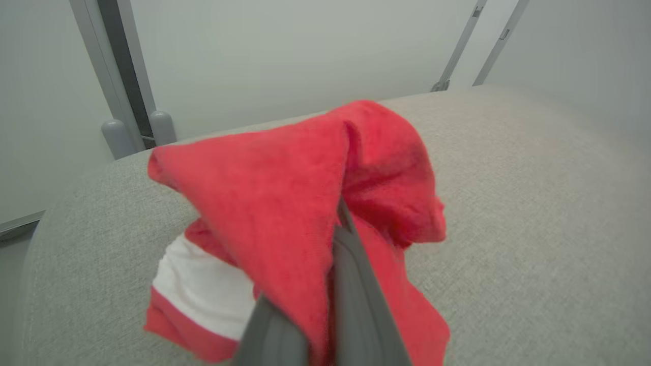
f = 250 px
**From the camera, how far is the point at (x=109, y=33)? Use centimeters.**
37.1

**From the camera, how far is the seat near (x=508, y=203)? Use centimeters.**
24.3

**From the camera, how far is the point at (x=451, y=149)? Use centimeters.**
30.5

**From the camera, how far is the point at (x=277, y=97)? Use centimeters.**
63.5

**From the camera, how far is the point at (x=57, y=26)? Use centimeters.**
32.6

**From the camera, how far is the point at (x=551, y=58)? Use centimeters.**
73.1

